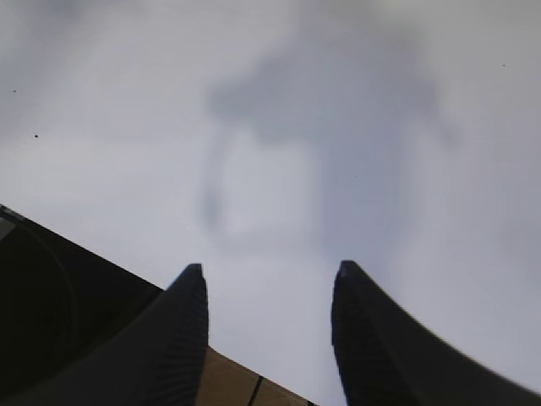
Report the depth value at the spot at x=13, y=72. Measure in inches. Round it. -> 12 inches
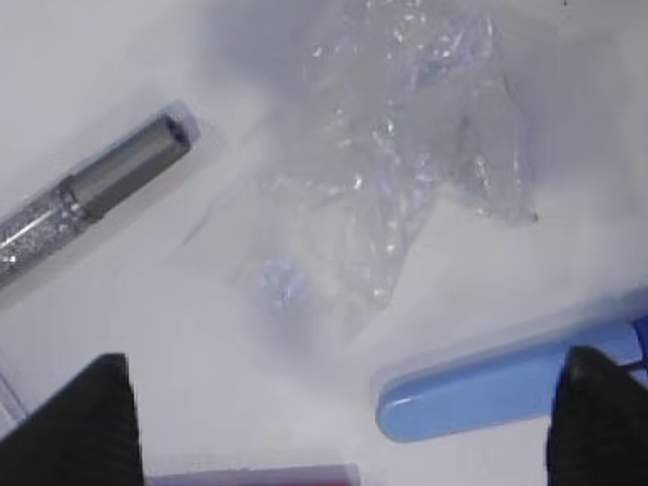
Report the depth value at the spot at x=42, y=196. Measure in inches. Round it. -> 8 inches
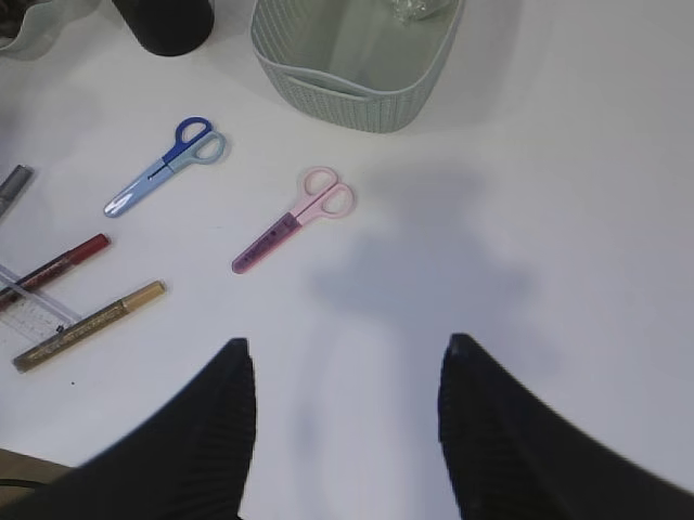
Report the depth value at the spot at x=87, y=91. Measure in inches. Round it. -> 20 inches
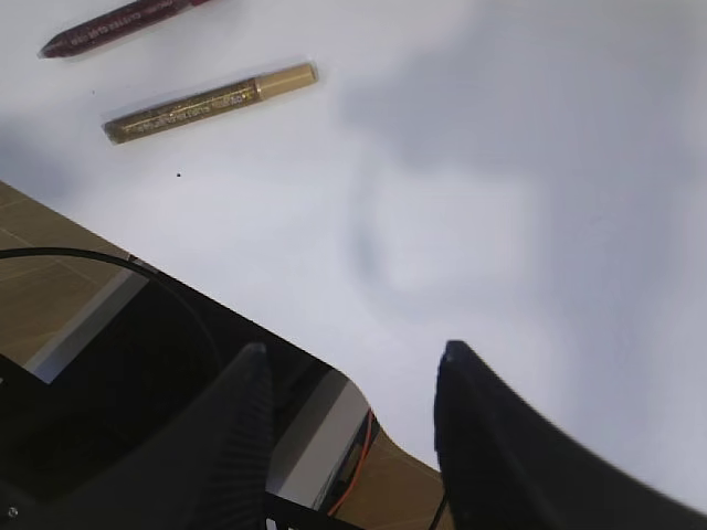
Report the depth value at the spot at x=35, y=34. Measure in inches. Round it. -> 13 inches
